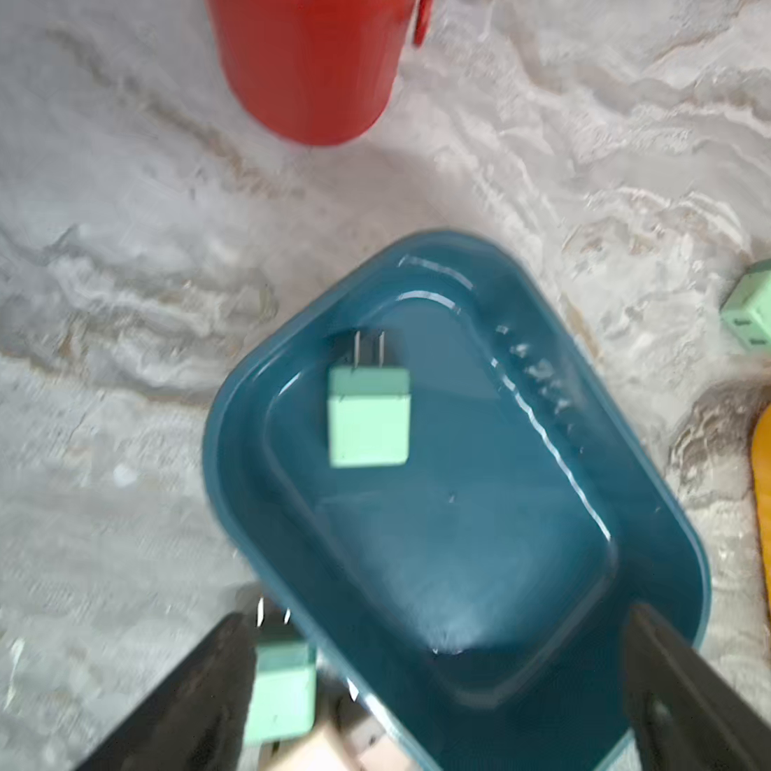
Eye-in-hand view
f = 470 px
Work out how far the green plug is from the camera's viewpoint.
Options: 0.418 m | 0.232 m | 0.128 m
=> 0.232 m
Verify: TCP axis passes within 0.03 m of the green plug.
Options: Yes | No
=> No
